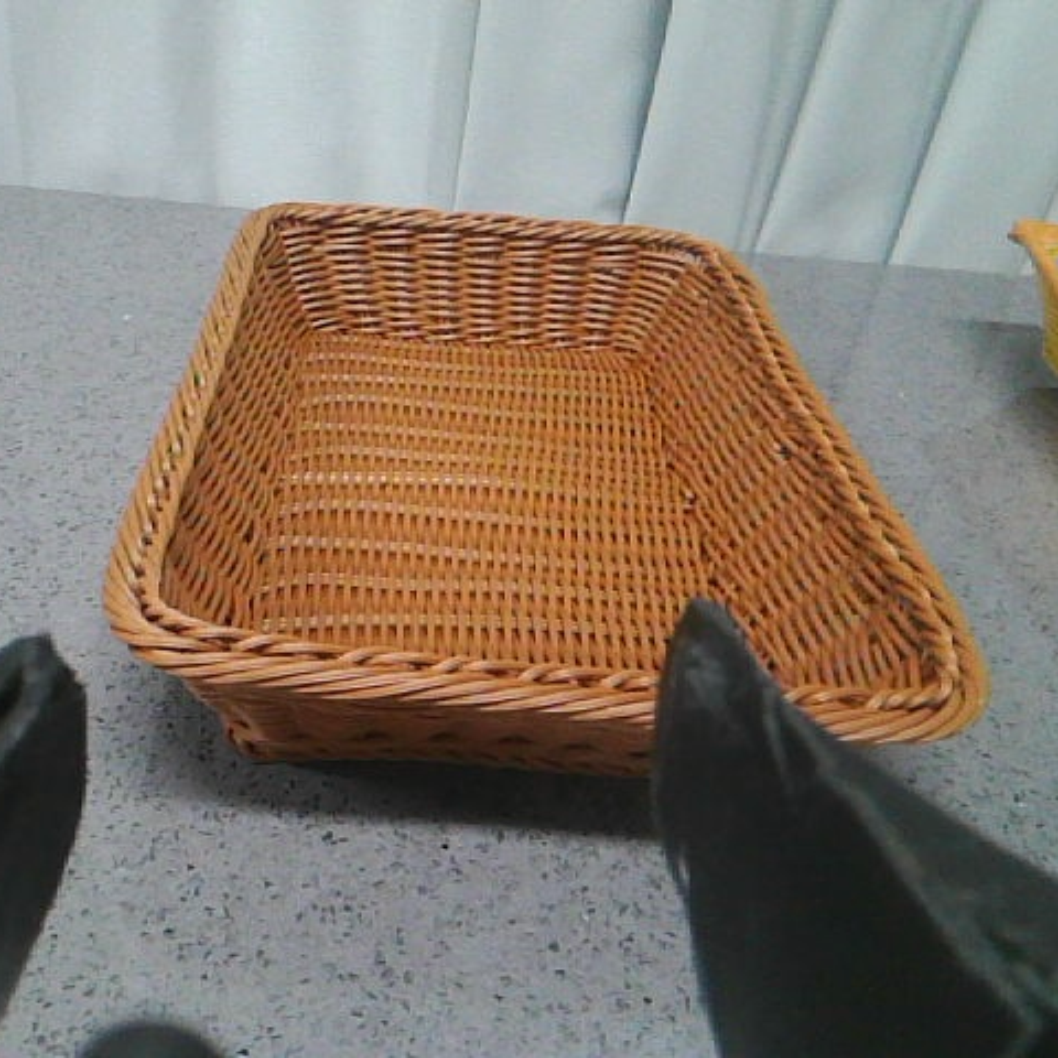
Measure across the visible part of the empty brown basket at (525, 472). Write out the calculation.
Real size ≈ 24.2 cm
Opposite edges: (139, 476), (888, 503)
Size in pixels = sqrt((888 - 139)^2 + (503 - 476)^2) = 749 px
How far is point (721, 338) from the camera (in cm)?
48.7
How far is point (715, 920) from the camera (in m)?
0.10
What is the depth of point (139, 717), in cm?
33.9
